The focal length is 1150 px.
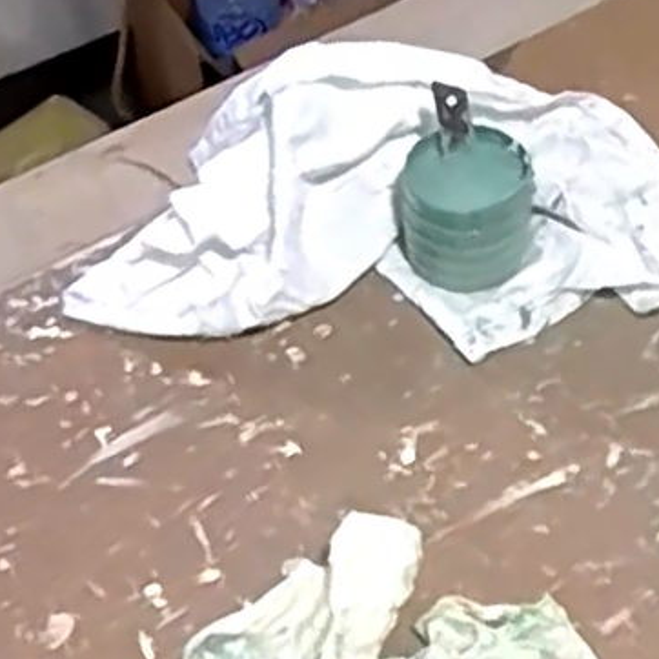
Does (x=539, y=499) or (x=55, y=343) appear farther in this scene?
(x=55, y=343)

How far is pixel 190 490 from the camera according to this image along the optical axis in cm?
56.3

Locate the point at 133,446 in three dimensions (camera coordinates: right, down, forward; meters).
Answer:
(-0.095, 0.057, 0.579)

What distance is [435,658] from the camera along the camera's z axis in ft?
1.53

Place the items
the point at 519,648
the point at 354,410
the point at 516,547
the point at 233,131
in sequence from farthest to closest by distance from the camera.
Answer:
1. the point at 233,131
2. the point at 354,410
3. the point at 516,547
4. the point at 519,648

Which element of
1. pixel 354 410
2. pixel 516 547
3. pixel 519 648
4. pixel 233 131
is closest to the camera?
pixel 519 648

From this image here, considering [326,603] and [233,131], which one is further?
[233,131]

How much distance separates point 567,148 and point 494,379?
0.15 metres

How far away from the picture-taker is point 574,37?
2.428 ft

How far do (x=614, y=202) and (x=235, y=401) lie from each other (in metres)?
0.23

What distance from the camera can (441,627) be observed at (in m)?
0.49

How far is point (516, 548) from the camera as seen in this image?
20.56 inches

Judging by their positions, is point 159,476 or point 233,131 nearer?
point 159,476

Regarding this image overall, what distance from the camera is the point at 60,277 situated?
2.115ft

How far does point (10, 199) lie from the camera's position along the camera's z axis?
2.292 ft

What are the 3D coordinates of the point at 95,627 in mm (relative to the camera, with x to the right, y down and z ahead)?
(-101, 129, 523)

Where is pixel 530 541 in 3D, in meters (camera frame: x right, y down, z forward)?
(0.091, 0.096, 0.524)

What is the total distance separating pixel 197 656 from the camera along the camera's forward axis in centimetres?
49.0

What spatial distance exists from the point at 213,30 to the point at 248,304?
3.456ft

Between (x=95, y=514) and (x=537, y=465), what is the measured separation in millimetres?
210

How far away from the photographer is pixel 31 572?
0.54 meters

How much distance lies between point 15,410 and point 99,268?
0.298 ft

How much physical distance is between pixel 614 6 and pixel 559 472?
36.7 cm
